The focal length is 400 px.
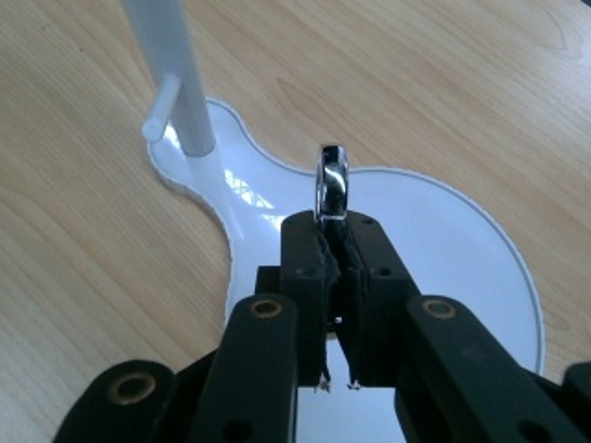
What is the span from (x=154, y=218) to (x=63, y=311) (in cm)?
6.9

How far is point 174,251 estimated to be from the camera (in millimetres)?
228

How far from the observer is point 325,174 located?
0.312ft

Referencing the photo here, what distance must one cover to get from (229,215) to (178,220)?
0.03 meters

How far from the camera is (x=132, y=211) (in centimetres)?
23.4

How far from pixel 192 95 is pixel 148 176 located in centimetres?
7.9

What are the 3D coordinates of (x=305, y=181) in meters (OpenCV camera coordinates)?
(0.006, -0.023, 0.233)

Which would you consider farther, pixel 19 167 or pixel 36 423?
pixel 19 167

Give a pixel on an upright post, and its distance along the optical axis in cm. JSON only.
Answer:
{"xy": [181, 83], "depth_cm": 16.8}

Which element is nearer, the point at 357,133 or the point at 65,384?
the point at 65,384

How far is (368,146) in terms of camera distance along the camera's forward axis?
0.840ft

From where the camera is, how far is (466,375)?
5.6 centimetres

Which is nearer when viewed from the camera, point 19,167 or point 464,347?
point 464,347

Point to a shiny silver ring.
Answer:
(331, 181)

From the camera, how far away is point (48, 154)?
0.24 meters

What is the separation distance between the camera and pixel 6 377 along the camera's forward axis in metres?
0.20

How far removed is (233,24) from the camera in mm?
277

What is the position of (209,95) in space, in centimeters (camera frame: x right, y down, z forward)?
(-5.6, -8.2, 26.0)

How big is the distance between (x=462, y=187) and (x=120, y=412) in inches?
9.50
